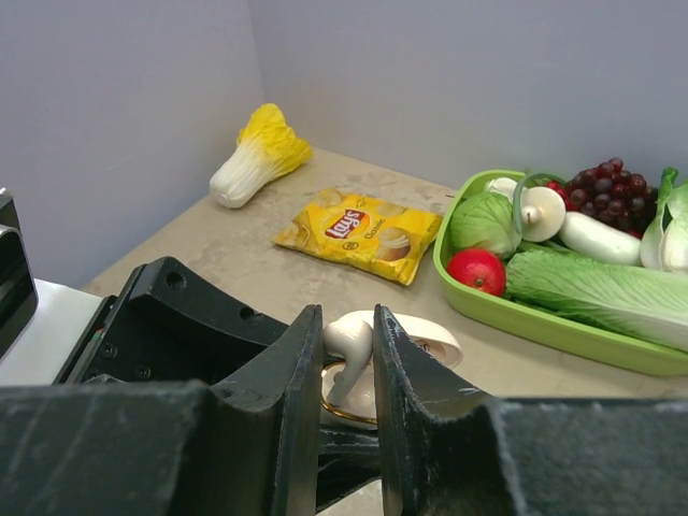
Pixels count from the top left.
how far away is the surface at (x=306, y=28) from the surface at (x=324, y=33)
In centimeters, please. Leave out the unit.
3.8
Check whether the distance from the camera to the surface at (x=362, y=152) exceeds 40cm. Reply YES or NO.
YES
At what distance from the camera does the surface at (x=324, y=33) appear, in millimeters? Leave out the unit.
727
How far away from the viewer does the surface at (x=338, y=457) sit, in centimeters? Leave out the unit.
15.2
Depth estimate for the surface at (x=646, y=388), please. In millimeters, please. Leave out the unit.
486
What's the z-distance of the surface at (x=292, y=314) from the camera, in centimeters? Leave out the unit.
59.5
